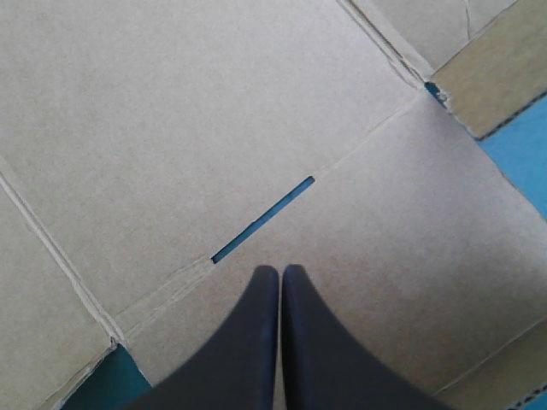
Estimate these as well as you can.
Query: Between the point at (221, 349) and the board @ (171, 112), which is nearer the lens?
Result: the point at (221, 349)
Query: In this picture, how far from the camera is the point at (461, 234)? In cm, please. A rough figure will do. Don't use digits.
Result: eighteen centimetres
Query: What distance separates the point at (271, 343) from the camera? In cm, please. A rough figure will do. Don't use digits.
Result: eight centimetres
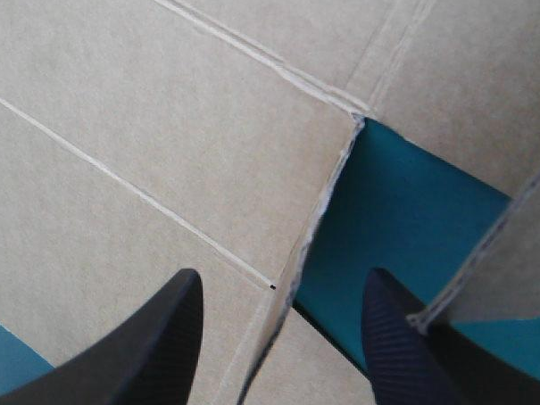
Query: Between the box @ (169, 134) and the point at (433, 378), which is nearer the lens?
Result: the point at (433, 378)
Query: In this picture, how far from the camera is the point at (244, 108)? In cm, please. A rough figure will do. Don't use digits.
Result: seventeen centimetres
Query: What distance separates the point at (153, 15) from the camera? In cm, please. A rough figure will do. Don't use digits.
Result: seventeen centimetres
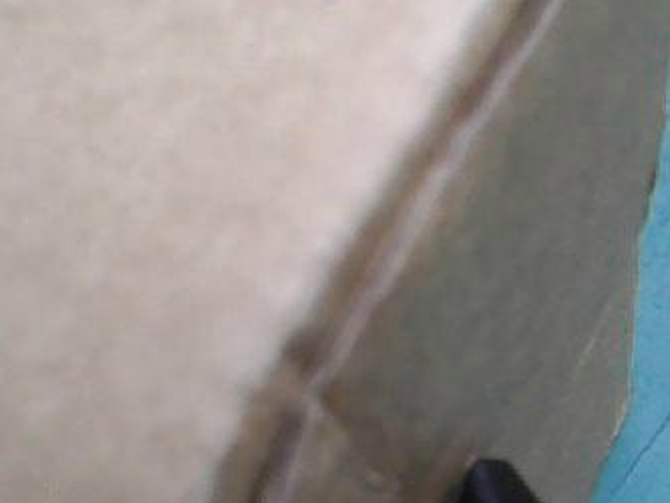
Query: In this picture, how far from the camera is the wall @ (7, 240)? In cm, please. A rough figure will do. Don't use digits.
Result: eight centimetres
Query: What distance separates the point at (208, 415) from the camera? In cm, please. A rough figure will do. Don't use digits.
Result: seven centimetres
